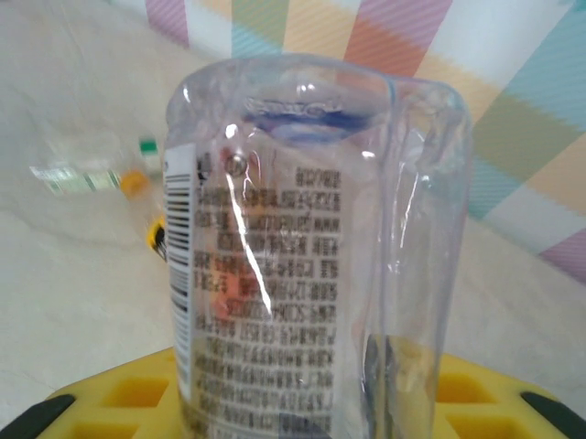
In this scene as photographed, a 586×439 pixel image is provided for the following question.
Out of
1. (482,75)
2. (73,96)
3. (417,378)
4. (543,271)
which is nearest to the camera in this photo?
(417,378)

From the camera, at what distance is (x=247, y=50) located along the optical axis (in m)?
0.520

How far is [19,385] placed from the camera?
0.333m

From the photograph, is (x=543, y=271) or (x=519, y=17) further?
(x=543, y=271)

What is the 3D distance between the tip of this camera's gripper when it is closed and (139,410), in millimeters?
43

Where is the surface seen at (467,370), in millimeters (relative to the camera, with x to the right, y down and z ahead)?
(35, 30, 70)

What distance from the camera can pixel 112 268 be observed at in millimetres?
397

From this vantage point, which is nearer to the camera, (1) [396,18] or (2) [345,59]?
(1) [396,18]

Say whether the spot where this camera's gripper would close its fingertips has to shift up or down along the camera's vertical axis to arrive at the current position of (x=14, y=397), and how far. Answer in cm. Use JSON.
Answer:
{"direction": "down", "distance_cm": 12.7}

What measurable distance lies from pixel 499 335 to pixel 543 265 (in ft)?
0.420

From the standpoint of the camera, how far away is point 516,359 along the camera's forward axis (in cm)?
40.4

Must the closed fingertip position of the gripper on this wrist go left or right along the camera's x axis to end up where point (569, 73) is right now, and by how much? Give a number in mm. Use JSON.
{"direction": "right", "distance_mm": 253}

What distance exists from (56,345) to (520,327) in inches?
20.09

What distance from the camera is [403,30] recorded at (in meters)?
0.379

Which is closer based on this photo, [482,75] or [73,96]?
[482,75]

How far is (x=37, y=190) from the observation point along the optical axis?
1.409ft

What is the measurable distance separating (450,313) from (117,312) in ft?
1.221

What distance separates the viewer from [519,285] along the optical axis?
450 millimetres

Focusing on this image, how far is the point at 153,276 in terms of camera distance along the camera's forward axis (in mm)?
398

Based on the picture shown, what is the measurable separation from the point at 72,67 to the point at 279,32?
31.7cm

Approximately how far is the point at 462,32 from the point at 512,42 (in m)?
0.045

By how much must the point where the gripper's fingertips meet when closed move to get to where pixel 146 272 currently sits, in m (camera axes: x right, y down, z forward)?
(-0.159, 0.022, 0.306)

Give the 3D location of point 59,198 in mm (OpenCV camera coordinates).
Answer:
(-276, -27, 429)

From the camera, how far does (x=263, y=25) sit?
18.67 inches

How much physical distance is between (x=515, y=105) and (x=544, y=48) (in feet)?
0.196

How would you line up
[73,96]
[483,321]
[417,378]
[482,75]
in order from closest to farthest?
[417,378] → [482,75] → [483,321] → [73,96]

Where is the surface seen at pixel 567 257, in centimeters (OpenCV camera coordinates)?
(36.3, 4.8, 46.4)
